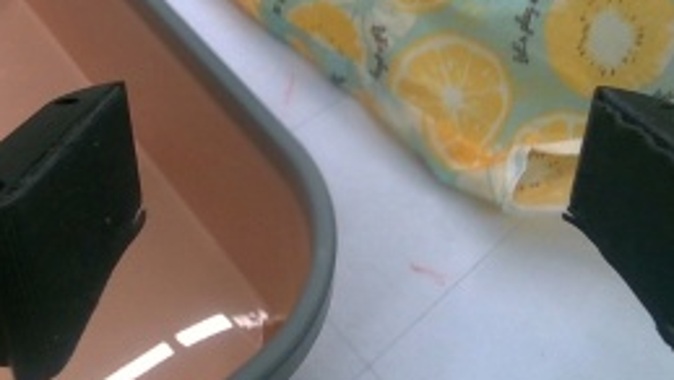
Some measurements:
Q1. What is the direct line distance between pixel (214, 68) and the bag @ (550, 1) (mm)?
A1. It's about 135 mm.

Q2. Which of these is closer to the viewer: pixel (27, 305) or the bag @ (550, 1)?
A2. That would be pixel (27, 305).

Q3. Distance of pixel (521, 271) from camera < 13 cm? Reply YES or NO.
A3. NO

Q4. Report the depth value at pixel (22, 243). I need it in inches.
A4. 2.8 in.

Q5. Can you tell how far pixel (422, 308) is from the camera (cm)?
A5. Maybe 20.3 cm.

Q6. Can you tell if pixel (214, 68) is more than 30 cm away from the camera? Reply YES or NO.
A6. NO

